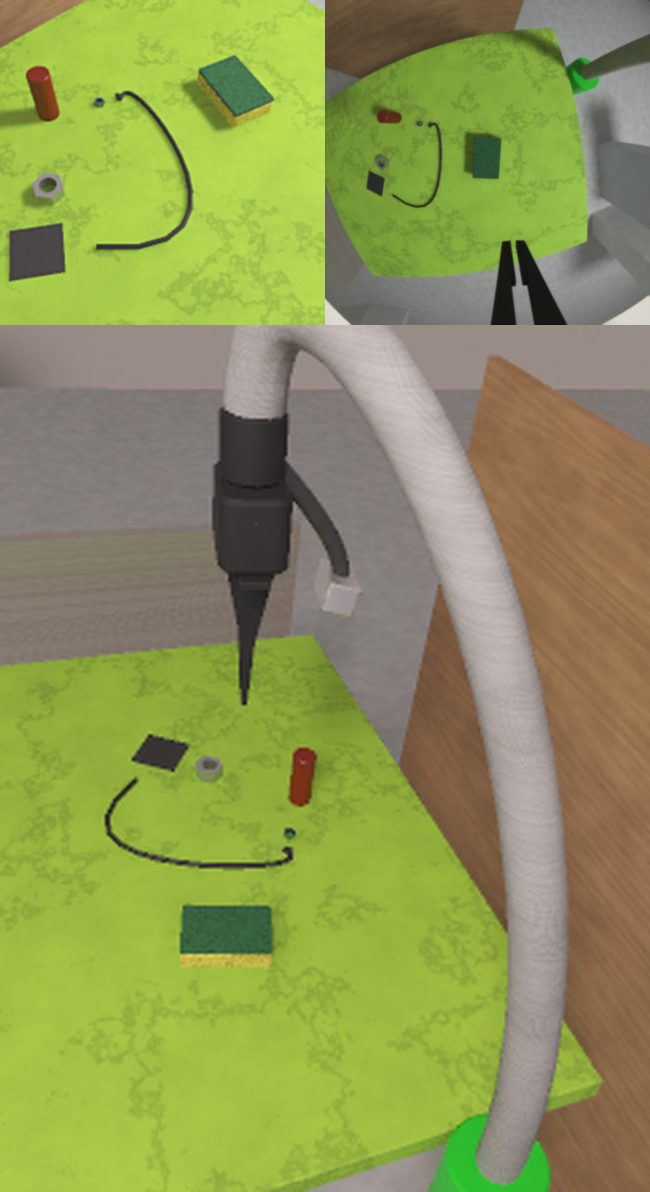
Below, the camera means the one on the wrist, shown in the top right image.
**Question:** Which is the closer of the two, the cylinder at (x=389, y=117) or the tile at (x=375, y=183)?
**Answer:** the cylinder

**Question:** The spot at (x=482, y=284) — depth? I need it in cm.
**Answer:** 160.2 cm

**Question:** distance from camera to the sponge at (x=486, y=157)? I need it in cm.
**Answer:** 38.6 cm

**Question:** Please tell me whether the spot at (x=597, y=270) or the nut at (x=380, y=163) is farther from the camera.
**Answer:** the spot at (x=597, y=270)

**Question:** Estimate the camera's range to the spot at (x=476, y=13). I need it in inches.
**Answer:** 19.7 in

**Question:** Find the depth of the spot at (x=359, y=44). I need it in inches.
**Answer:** 17.0 in

